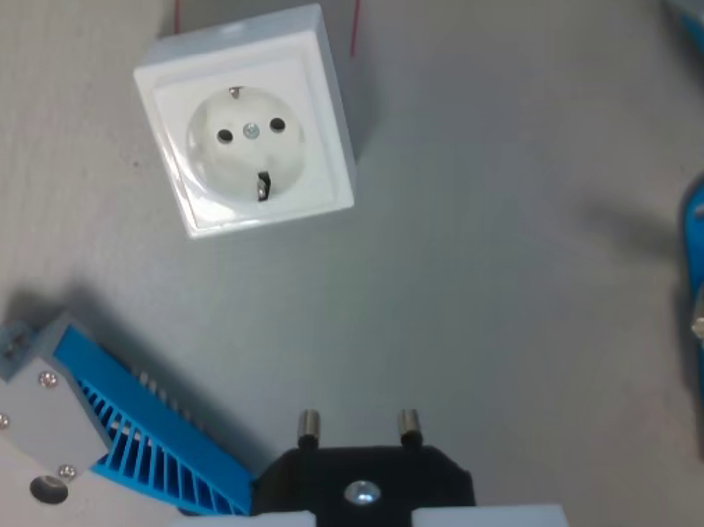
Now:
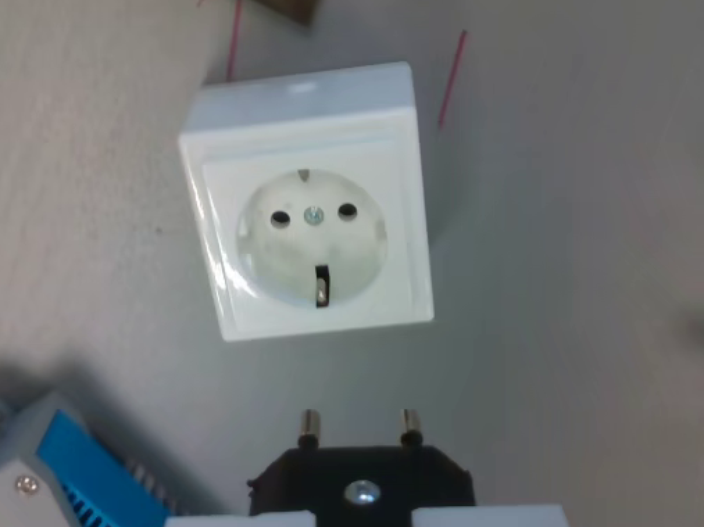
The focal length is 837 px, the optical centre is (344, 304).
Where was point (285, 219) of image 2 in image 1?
[229, 137]
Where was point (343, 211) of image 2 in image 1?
[274, 125]
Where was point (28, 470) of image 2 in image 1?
[48, 367]
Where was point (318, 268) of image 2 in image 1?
[260, 174]
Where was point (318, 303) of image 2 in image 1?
[259, 198]
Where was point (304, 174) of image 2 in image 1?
[235, 91]
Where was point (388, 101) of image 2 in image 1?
[296, 28]
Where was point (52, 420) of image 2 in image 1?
[65, 332]
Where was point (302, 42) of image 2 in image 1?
out of view
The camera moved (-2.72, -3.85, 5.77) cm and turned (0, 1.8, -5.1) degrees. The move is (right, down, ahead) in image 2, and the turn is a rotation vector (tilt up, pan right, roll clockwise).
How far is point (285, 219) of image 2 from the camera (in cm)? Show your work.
Same point in image 1: (229, 137)
Lens distortion: small
With the camera's turn undone = (229, 137) rotated by (0, -1.8, 5.1) degrees = (218, 125)
Shift in y = 125 − 219 = -94 px
Pixels from centre = 125 − 304 = -179 px
Depth = (focal length × move down − pixels from centre × move ahead) / shift = (837 × (-3.85) − (-179) × 5.77) / (-94) = (-3222.45 − (-1032.83)) / (-94) = -2189.62 / (-94) = 23.3 cm
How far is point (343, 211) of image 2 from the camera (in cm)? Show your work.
Same point in image 1: (274, 125)
Lens distortion: small
With the camera's turn undone = (274, 125) rotated by (0, -1.8, 5.1) degrees = (264, 118)
Shift in y = 118 − 211 = -93 px
Pixels from centre = 118 − 304 = -186 px
Depth = (focal length × move down − pixels from centre × move ahead) / shift = (837 × (-3.85) − (-186) × 5.77) / (-93) = (-3222.45 − (-1073.22)) / (-93) = -2149.23 / (-93) = 23.1 cm
